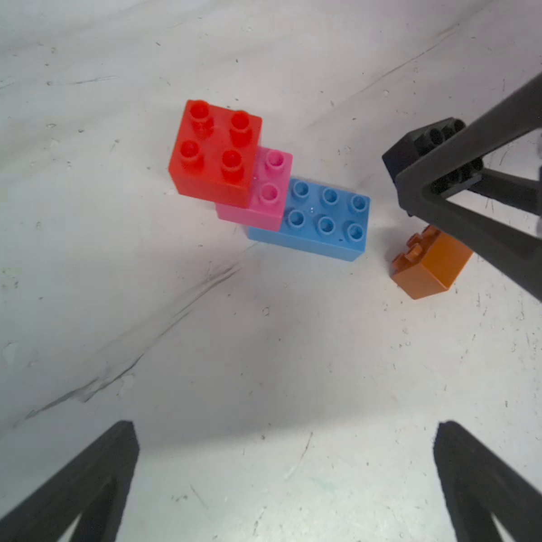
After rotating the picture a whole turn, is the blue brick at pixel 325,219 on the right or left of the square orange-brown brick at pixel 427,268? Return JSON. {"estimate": "left"}
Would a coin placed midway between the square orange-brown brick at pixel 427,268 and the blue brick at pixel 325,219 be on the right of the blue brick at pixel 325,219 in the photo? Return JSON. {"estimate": "yes"}
